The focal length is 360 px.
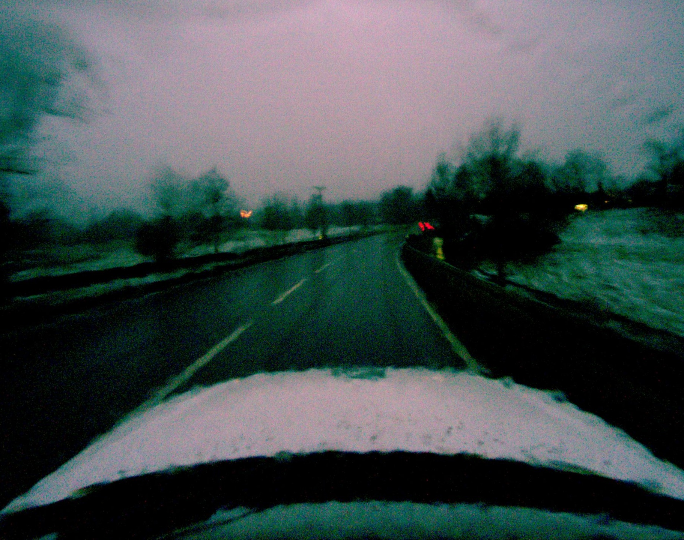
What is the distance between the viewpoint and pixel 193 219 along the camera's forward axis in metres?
21.8

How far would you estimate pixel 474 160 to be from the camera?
1904cm

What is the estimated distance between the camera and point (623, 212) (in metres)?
46.8

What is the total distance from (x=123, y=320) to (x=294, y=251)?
2093cm

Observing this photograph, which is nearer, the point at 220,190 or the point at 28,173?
the point at 28,173

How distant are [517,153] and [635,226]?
126ft

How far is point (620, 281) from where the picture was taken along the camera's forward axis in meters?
23.2

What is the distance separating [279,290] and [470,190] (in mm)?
12650

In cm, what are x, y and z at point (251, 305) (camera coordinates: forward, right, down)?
(740, -179, 67)

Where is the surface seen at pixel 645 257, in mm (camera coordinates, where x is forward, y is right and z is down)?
(30673, 26234, -1041)

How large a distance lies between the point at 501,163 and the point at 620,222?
40.2 metres

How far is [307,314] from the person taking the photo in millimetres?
6858

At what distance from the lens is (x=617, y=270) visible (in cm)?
2699

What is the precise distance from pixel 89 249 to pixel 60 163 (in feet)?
83.7

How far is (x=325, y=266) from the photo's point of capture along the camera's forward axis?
53.0 ft

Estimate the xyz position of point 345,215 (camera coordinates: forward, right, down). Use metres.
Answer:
(63.86, 0.46, -9.70)

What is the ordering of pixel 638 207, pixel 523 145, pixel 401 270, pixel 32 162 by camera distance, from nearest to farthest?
pixel 401 270, pixel 523 145, pixel 32 162, pixel 638 207

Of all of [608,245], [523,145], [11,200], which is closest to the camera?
[523,145]

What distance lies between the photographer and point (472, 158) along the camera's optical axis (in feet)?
57.5

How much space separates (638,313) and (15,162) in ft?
124

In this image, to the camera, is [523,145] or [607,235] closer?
[523,145]

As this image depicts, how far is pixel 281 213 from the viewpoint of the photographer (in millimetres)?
36375

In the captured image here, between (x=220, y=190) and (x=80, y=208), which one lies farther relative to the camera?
(x=220, y=190)
